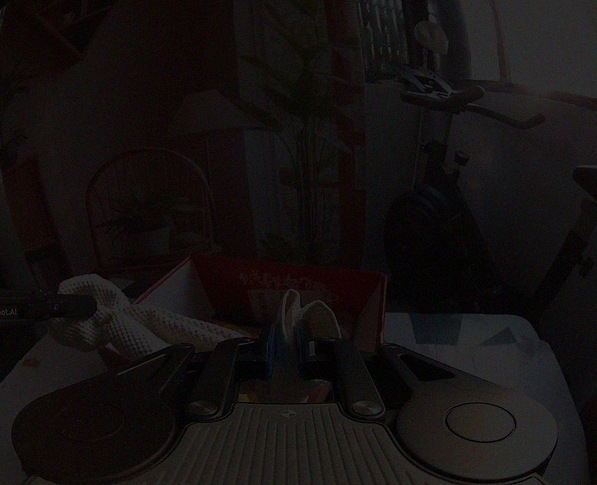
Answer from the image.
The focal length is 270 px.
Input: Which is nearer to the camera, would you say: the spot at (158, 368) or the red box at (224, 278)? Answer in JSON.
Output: {"value": "spot at (158, 368)"}
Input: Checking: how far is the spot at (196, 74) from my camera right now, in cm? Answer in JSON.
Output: {"value_cm": 61.7}
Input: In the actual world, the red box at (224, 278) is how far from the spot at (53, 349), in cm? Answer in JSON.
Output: {"value_cm": 41.7}
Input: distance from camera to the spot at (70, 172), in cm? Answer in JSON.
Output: {"value_cm": 62.8}
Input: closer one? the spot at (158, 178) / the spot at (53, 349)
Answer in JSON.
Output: {"value": "spot at (53, 349)"}
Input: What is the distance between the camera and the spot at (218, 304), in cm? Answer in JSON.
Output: {"value_cm": 47.5}
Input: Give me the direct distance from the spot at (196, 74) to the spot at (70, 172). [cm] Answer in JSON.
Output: {"value_cm": 47.1}
